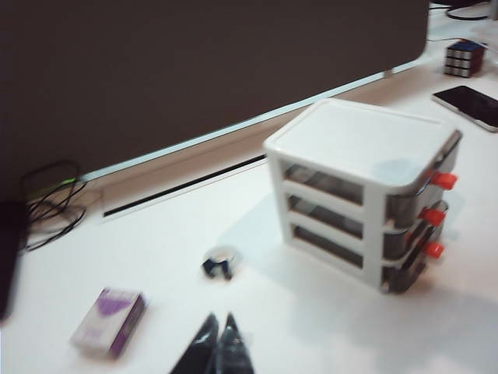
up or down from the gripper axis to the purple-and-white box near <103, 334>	down
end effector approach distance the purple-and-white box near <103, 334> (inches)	7.8
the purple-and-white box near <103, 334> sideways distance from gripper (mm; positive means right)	-161
